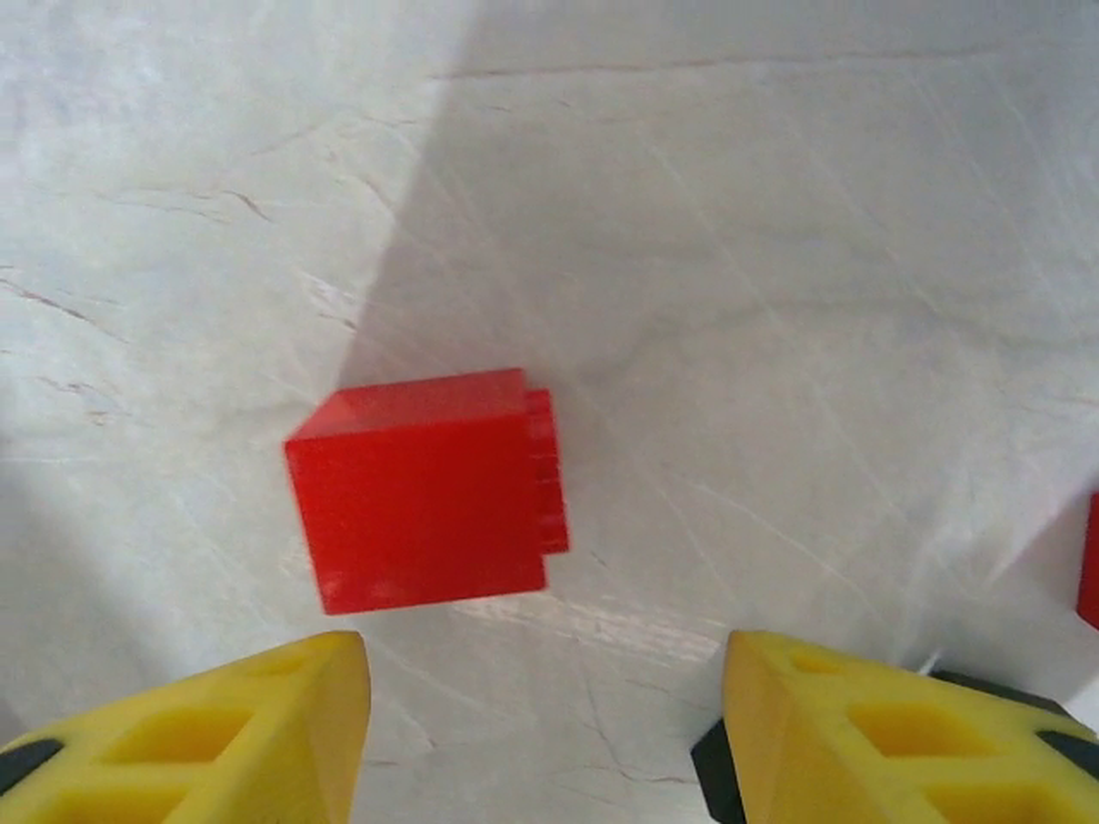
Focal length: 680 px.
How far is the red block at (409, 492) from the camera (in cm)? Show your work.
Real size ≈ 4.2 cm
Edges: (299, 507), (558, 474)
Size in the image = √((558 − 299)² + (507 − 474)²) = 261 px
Distance from the camera = focal length × real size ÷ size in the image = 680 × 4.2 ÷ 261 = 10.9 cm
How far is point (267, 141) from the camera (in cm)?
12.0
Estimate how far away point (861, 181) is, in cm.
12.5
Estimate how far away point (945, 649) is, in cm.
15.6
